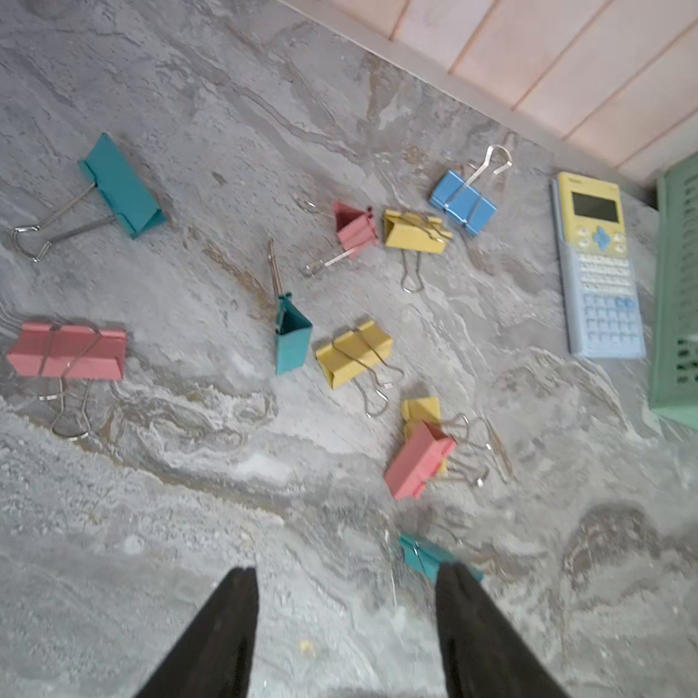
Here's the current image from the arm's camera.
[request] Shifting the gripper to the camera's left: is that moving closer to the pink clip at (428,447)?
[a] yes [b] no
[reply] [b] no
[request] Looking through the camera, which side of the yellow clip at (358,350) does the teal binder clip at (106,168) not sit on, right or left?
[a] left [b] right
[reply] [b] right
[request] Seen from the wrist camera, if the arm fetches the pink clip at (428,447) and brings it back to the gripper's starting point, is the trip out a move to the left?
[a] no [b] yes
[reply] [a] no
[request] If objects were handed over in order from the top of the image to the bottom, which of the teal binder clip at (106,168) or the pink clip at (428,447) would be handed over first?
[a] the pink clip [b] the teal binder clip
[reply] [b] the teal binder clip
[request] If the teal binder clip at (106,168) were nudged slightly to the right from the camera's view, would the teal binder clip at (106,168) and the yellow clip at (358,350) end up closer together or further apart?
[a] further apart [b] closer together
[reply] [b] closer together
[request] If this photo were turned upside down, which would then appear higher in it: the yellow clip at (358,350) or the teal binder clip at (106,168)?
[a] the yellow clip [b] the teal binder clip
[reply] [a] the yellow clip
